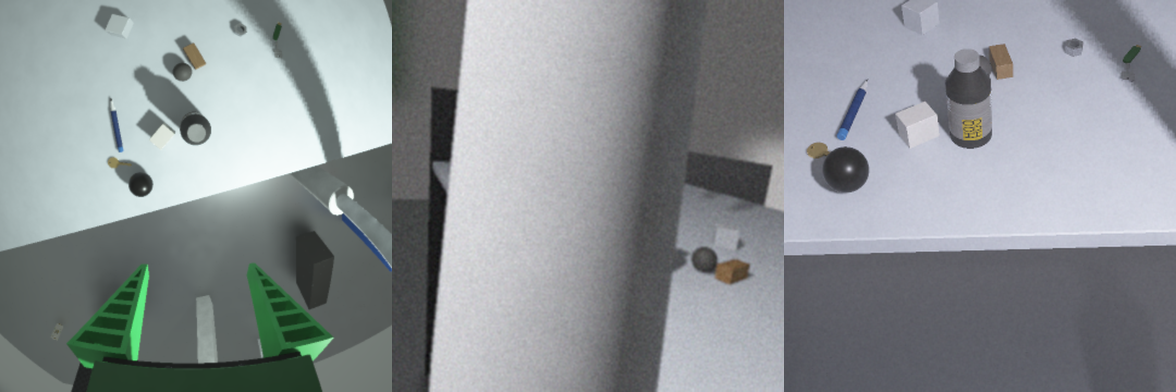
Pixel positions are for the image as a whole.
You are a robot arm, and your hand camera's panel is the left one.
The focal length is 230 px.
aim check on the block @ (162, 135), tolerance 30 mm No
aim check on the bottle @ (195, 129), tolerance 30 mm No
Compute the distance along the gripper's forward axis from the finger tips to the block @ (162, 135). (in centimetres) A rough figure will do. 34 cm
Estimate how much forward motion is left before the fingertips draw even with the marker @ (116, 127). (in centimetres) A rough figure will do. 37 cm
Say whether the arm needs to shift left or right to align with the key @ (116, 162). Left
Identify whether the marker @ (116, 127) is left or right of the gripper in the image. Left
